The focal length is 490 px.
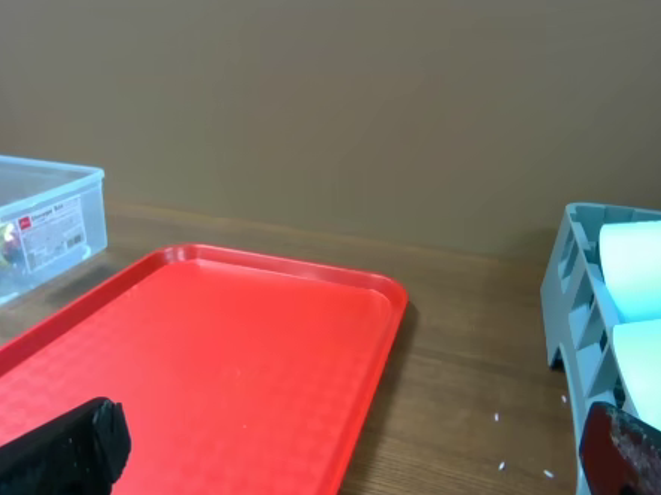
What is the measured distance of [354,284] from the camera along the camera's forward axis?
0.53m

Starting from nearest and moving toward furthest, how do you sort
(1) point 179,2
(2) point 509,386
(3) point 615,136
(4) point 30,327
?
(2) point 509,386, (4) point 30,327, (3) point 615,136, (1) point 179,2

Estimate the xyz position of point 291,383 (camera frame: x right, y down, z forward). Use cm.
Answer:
(-3.0, 10.9, 38.9)

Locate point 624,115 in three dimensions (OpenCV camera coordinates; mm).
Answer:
(315, -142, 502)

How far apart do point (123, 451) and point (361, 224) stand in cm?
56.9

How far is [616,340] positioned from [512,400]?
5.54 inches

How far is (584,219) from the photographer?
1.613 ft

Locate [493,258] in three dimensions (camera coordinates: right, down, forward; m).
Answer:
(0.208, 0.014, 0.610)

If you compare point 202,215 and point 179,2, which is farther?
point 202,215

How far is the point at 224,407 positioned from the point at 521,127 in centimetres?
43.0

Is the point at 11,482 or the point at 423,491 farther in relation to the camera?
the point at 423,491

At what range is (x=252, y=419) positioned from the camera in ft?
1.16

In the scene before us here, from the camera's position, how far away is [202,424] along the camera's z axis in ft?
1.14

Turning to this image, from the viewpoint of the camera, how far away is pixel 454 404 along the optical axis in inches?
14.69

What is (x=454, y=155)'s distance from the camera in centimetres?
57.7

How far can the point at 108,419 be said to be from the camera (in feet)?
0.30

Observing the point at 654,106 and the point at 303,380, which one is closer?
the point at 303,380

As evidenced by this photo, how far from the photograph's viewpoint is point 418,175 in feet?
1.97

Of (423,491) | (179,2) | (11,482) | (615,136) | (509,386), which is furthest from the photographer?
(179,2)

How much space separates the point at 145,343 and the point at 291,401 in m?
0.15

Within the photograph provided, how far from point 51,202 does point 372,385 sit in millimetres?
376

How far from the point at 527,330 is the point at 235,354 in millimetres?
280

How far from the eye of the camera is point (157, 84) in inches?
26.11
